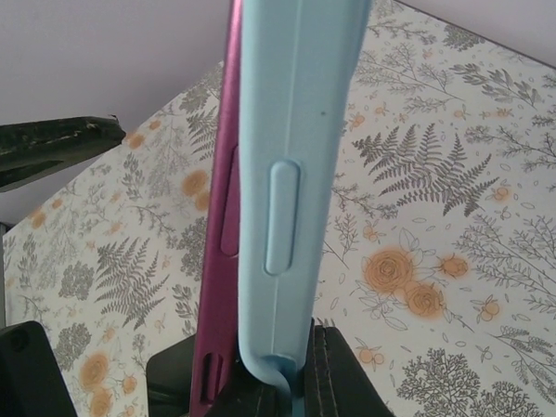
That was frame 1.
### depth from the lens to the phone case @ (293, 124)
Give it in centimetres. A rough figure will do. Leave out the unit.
5

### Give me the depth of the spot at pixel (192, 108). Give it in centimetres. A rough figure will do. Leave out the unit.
63

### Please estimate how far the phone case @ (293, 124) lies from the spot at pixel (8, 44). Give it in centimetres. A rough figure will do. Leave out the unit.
68

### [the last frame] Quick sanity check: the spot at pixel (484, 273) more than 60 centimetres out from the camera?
No

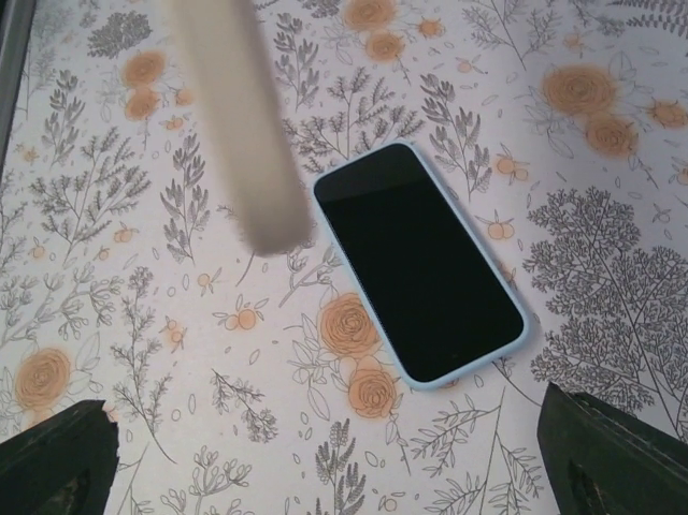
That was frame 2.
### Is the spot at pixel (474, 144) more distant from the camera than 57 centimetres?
No

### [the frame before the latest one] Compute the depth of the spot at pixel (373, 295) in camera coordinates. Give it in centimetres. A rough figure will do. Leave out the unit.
35

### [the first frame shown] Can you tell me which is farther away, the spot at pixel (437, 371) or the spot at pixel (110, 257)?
spot at pixel (110, 257)

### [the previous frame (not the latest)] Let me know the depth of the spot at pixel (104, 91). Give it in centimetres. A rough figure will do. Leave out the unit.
67

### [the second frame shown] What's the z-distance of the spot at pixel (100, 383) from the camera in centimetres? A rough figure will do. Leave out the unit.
28

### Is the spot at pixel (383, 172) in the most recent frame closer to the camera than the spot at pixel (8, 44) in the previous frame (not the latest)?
Yes

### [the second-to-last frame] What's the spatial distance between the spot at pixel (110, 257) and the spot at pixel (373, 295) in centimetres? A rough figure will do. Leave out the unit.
35

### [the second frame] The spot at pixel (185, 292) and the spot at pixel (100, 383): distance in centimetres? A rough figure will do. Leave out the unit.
8

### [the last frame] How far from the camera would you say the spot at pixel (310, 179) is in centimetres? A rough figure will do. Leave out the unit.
32

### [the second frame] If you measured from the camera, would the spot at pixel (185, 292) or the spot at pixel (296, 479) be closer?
spot at pixel (296, 479)

